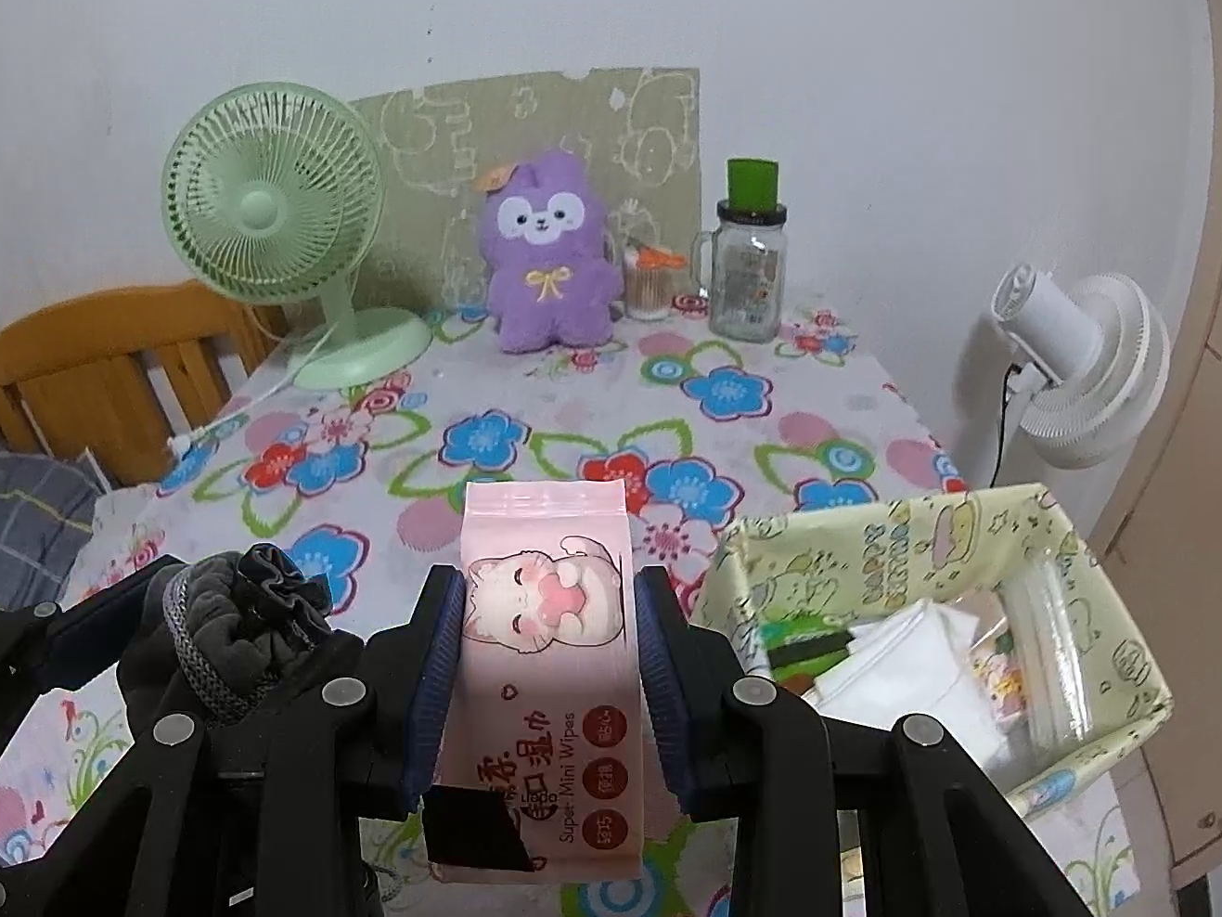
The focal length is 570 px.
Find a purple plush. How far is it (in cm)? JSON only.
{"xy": [554, 287], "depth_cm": 55.9}
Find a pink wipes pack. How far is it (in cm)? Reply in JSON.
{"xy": [544, 710], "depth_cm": 10.7}
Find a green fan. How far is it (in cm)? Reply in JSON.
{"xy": [271, 174], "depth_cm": 40.7}
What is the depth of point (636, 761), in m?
0.102
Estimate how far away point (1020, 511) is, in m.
0.228
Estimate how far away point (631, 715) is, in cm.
10.6
